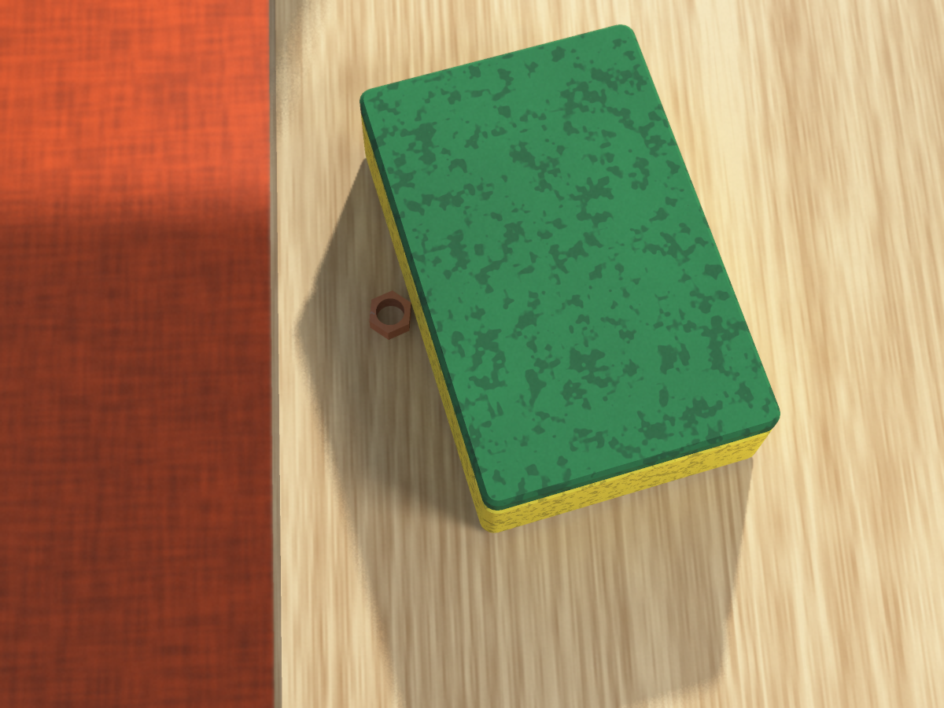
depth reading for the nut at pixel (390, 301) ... 371 mm
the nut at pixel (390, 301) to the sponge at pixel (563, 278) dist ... 48 mm
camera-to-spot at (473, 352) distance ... 339 mm
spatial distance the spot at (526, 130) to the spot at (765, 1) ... 90 mm
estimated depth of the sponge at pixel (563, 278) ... 345 mm
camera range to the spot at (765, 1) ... 404 mm
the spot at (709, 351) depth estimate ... 340 mm
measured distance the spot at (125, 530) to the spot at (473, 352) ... 769 mm
